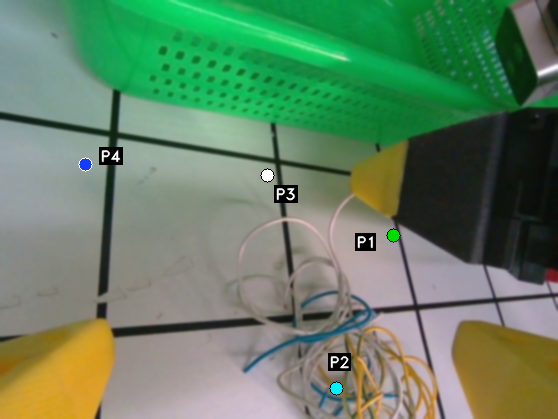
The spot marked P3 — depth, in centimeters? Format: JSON {"result_cm": 22.1}
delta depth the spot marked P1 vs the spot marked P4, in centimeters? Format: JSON {"result_cm": 8.9}
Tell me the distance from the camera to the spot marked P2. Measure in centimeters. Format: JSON {"result_cm": 18.5}
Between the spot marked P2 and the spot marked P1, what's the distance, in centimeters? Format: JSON {"result_cm": 12.0}
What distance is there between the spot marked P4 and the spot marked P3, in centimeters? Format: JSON {"result_cm": 10.3}
